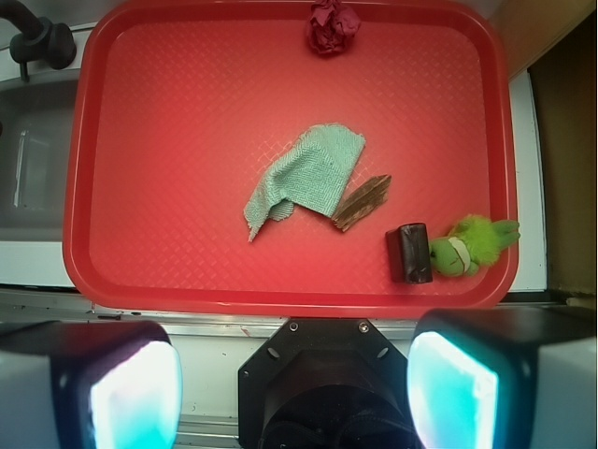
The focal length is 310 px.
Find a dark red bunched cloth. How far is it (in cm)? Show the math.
Position in the image: (331, 25)
Edge pixels: (308, 28), (358, 28)
Size in pixels = 358 - 308 = 50 px
Physical size ≈ 4.8 cm
Distance = focal length · physical size / size in pixels = 310 · 4.8 / 50 = 29.8 cm
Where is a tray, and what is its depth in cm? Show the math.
Position in the image: (167, 113)
Edge pixels: (70, 159), (513, 159)
Size in pixels = 513 - 70 = 443 px
Physical size ≈ 42.4 cm
Distance = focal length · physical size / size in pixels = 310 · 42.4 / 443 = 29.7 cm
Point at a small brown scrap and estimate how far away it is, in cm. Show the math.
Position in the image: (363, 200)
Edge pixels: (334, 224), (391, 178)
Size in pixels = √((391 - 334)² + (224 - 178)²) = 73 px
Physical size ≈ 6.9 cm
Distance = focal length · physical size / size in pixels = 310 · 6.9 / 73 = 29.3 cm
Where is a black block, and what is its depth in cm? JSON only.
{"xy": [410, 252], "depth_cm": 25.4}
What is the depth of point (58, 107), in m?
0.323
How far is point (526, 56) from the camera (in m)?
0.263
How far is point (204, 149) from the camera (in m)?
0.302
